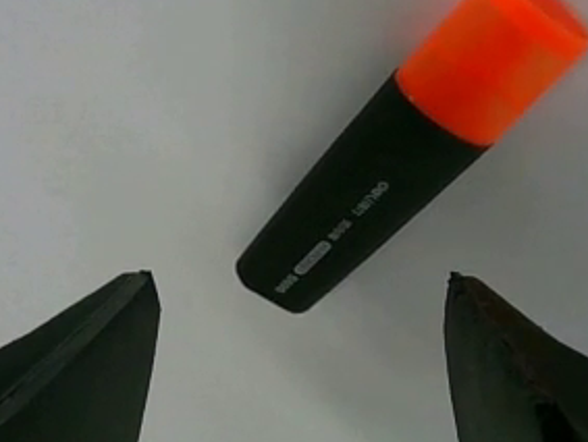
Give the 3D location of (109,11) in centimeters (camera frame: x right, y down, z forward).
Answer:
(-4.1, -4.7, 18.3)

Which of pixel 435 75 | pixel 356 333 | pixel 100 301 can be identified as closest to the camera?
pixel 100 301

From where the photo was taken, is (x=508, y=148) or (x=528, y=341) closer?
(x=528, y=341)

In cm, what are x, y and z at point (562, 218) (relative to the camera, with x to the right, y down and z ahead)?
(6.7, -0.1, 20.0)

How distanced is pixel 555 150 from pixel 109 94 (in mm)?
107

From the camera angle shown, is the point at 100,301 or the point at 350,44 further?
the point at 350,44

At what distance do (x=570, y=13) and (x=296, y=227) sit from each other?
8.0 centimetres

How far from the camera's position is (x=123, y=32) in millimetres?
186

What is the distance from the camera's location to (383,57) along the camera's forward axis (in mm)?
179

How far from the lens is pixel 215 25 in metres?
0.181

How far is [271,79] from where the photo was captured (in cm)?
18.7

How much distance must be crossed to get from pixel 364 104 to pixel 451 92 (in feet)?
0.087

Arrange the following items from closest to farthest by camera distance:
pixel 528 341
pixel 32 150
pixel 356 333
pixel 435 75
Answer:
pixel 528 341 < pixel 435 75 < pixel 32 150 < pixel 356 333

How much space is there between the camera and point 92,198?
21.8cm

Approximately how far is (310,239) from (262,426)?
9.4cm

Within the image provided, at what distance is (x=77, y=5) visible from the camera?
183mm

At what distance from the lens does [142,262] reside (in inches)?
9.08

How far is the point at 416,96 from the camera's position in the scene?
0.554 ft

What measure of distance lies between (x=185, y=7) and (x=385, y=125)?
51 millimetres

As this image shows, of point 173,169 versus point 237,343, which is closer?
point 173,169

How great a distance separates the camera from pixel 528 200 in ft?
0.648

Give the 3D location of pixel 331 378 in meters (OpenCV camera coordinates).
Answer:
(0.012, 0.048, 0.250)

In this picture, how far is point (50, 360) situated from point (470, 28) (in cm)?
10.4
